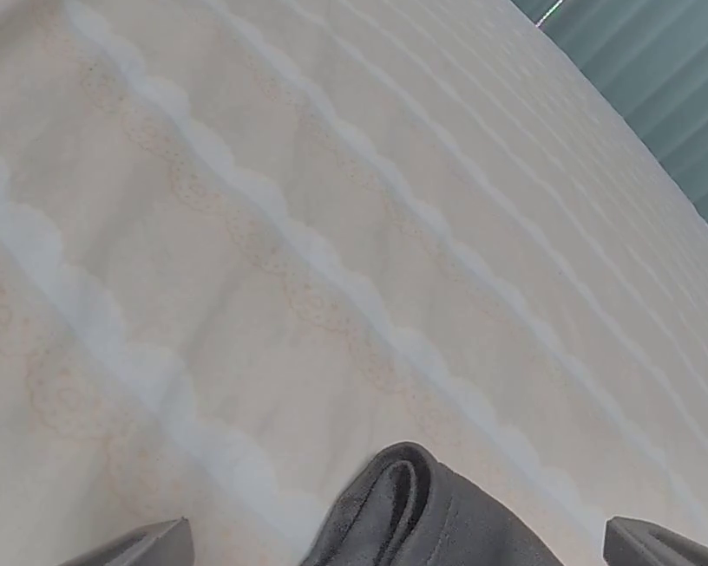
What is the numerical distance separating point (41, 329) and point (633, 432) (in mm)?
276

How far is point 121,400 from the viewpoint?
0.343 ft

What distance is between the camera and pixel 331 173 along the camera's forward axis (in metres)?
0.194

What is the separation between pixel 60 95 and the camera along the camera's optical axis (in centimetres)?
14.0

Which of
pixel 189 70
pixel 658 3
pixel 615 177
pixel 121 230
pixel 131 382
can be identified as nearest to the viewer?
pixel 131 382

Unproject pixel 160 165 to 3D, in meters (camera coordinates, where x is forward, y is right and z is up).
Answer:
(0.149, -0.067, 0.041)

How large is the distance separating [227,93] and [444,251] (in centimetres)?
12.0

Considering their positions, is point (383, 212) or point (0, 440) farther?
point (383, 212)

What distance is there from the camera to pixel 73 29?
0.157 meters

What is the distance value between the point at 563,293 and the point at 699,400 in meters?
0.195

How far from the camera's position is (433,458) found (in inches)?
5.11

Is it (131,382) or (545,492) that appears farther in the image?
(545,492)

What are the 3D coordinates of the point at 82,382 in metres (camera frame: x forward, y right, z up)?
(0.101, -0.067, -0.024)

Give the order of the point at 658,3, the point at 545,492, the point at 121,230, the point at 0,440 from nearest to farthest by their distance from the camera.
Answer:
the point at 0,440 → the point at 121,230 → the point at 545,492 → the point at 658,3

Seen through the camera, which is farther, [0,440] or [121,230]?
[121,230]

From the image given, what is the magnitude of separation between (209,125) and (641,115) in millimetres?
1501

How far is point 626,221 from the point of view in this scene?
0.430m

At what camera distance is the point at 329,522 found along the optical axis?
0.371 feet

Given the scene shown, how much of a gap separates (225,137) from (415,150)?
0.113m

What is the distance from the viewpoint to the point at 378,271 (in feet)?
0.581

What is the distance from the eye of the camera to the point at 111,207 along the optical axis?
13.1 centimetres

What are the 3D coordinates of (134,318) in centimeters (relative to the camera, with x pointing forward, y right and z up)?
(11.7, -6.0, -0.9)

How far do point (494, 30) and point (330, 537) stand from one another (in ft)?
2.295
